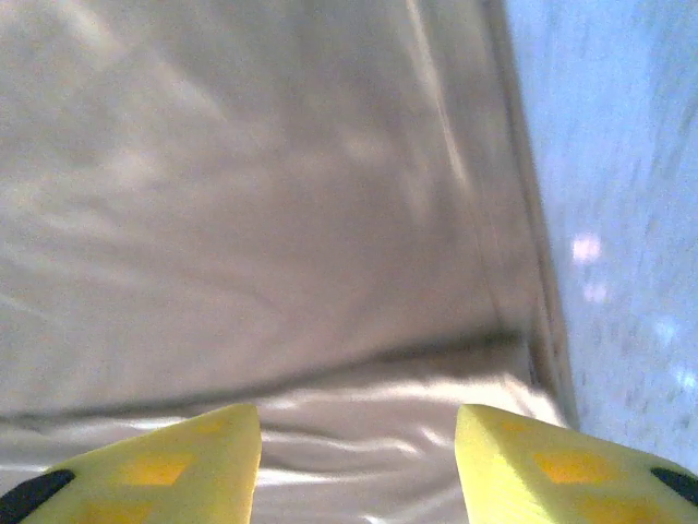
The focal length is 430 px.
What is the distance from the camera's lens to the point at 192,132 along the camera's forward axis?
5.47 inches

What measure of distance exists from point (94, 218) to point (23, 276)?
53 mm

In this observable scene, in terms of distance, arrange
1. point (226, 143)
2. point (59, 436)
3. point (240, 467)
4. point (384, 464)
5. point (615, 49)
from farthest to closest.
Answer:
1. point (59, 436)
2. point (384, 464)
3. point (226, 143)
4. point (615, 49)
5. point (240, 467)

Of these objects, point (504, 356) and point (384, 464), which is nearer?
point (504, 356)

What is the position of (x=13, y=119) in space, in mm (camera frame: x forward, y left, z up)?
(148, 118, 51)

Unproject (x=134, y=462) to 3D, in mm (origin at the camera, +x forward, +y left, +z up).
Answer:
(70, 36, -32)

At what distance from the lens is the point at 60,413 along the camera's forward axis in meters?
0.227

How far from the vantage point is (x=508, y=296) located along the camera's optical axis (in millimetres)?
147

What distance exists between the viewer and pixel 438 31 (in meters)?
0.113

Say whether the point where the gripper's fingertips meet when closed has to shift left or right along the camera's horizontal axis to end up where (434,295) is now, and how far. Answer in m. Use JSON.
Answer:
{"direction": "right", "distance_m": 0.028}

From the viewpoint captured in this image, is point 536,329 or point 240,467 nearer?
point 240,467

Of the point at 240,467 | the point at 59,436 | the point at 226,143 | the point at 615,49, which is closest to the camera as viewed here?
the point at 240,467

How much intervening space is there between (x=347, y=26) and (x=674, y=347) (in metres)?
0.149

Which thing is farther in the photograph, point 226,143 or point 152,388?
point 152,388

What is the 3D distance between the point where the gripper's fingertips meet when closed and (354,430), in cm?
10.8

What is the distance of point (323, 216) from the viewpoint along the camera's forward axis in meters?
0.145

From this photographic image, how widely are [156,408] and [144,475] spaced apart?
157mm

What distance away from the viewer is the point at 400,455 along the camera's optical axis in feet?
0.643

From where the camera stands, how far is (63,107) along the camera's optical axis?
0.142 metres

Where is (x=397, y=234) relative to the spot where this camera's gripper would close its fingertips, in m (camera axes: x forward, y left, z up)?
(0.050, -0.014, 0.045)

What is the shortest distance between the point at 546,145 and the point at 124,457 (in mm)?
126

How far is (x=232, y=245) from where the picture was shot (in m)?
0.157

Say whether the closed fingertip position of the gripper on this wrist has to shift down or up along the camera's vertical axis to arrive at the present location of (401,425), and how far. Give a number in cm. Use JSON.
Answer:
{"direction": "down", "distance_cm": 3.5}

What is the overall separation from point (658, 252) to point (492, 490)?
0.337 ft

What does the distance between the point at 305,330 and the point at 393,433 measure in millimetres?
64

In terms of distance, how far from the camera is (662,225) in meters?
0.127

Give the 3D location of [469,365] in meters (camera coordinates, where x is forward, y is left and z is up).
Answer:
(0.164, -0.046, -0.038)
